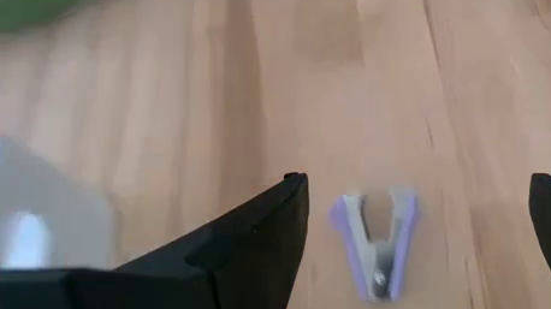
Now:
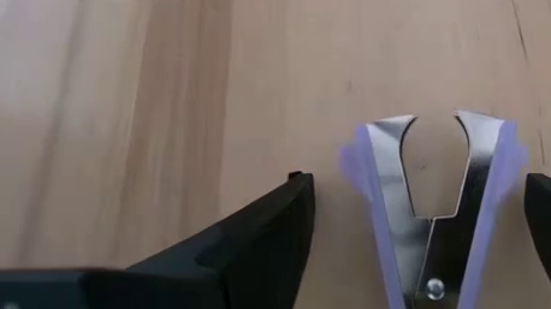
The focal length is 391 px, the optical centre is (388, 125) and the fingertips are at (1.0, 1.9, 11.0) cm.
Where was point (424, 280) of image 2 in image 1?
[374, 274]
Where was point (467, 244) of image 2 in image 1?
[394, 256]
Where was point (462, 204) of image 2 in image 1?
[393, 237]
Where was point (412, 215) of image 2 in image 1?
[367, 242]
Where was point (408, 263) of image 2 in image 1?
[366, 267]
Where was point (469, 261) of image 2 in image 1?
[395, 264]
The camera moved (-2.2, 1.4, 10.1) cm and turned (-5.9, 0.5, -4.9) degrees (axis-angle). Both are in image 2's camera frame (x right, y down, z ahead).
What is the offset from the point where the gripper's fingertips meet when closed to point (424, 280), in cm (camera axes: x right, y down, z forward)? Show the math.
In image 1: (374, 274)
Lens distortion: small
With the camera's turn undone = (374, 274) rotated by (5.9, -0.5, 4.9) degrees = (361, 228)
Shift in x = 361 − 424 = -63 px
Pixels from centre = 361 − 388 = -27 px
Depth = (focal length × move right − pixels from centre × move ahead) ÷ shift = (391 × (-2.2) − (-27) × 10.1) ÷ (-63) = (-860.2 − (-272.7)) ÷ (-63) = -587.5 ÷ (-63) = 9.3 cm
Right of the camera = (x − centre x) × depth ÷ focal length = (424 − 388) × 9.3 ÷ 391 = 0.9 cm
Down from the camera = (y − centre y) × depth ÷ focal length = (280 − 125) × 9.3 ÷ 391 = 3.7 cm
From the fingertips = (right, down, depth) − fingertips = (0.9, 3.7, 9.3) − (1.0, 1.9, 11.0) = (-0.1, 1.8, -1.7) cm
Between the fingers? maybe
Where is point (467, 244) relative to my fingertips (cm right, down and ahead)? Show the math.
In image 1: (394, 256)
Lens distortion: small
With the camera's turn undone = (394, 256) rotated by (5.9, -0.5, 4.9) degrees = (381, 212)
Shift in x = 381 − 467 = -86 px
Pixels from centre = 381 − 388 = -7 px
Depth = (focal length × move right − pixels from centre × move ahead) ÷ shift = (391 × (-2.2) − (-7) × 10.1) ÷ (-86) = (-860.2 − (-70.7)) ÷ (-86) = -789.5 ÷ (-86) = 9.2 cm
Right of the camera = (x − centre x) × depth ÷ focal length = (467 − 388) × 9.2 ÷ 391 = 1.9 cm
Down from the camera = (y − centre y) × depth ÷ focal length = (244 − 125) × 9.2 ÷ 391 = 2.8 cm
From the fingertips = (right, down, depth) − fingertips = (1.9, 2.8, 9.2) − (1.0, 1.9, 11.0) = (0.9, 0.9, -1.8) cm
Between the fingers? yes
